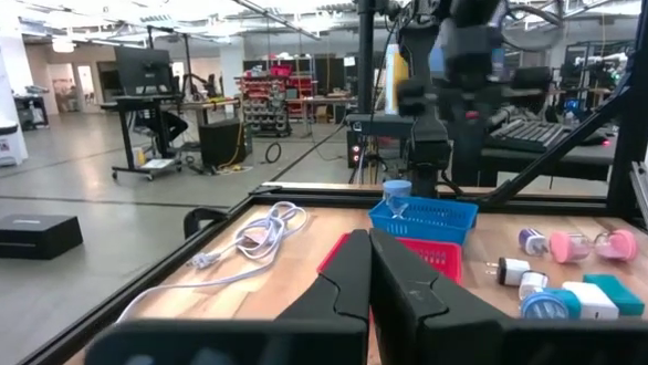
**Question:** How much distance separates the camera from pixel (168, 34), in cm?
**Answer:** About 494.1 centimetres.

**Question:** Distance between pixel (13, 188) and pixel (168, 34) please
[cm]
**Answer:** About 262.0 centimetres.

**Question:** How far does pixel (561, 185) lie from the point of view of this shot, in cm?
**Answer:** About 88.0 centimetres.

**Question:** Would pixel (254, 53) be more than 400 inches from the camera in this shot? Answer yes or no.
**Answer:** No.

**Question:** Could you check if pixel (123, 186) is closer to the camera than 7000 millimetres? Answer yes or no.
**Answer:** Yes.

